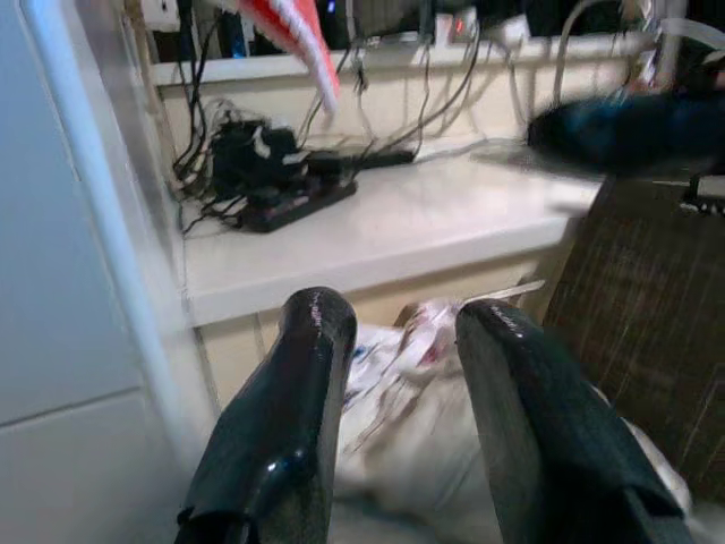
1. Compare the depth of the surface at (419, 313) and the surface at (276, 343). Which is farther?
The surface at (419, 313)
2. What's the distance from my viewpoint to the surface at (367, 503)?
Around 35.6 centimetres
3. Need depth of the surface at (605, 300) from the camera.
Around 57.1 centimetres
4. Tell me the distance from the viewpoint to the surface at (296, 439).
Around 5.9 centimetres
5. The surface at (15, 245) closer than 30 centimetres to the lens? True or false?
True
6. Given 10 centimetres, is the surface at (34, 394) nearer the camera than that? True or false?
False
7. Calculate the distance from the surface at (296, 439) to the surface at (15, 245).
Around 19.8 centimetres
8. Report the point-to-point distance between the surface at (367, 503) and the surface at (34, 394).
Around 24.2 centimetres
